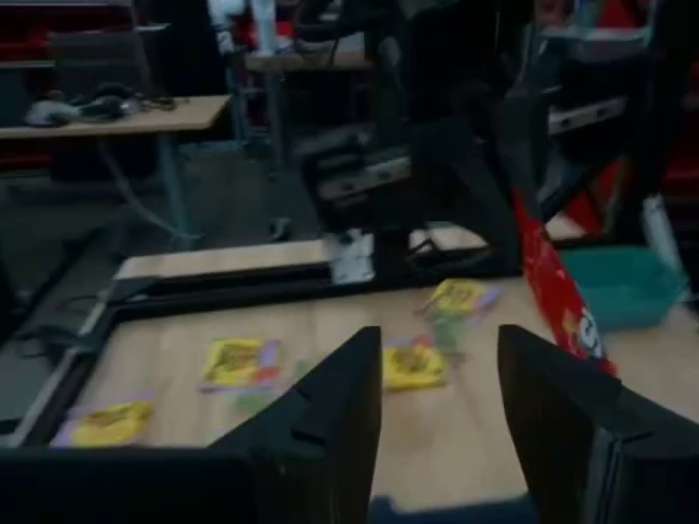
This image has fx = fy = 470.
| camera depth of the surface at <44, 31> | 123.7 inches |
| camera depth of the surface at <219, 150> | 168.7 inches |
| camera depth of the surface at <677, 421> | 2.3 inches |
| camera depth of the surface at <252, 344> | 21.8 inches |
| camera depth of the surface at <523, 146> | 8.4 inches |
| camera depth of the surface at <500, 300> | 24.2 inches |
